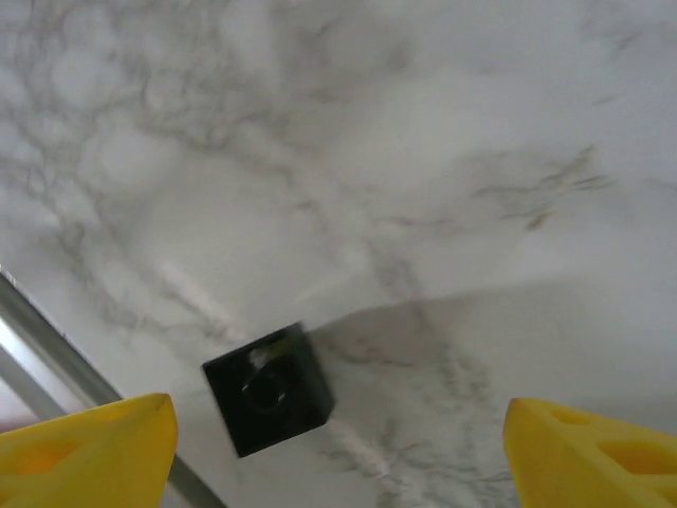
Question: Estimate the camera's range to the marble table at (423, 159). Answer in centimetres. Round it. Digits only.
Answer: 15

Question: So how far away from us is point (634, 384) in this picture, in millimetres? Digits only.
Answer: 134

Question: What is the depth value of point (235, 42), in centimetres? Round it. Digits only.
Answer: 16

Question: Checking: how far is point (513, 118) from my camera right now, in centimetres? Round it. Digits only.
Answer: 14

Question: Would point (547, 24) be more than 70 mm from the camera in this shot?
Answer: Yes

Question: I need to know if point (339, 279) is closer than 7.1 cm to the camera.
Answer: No

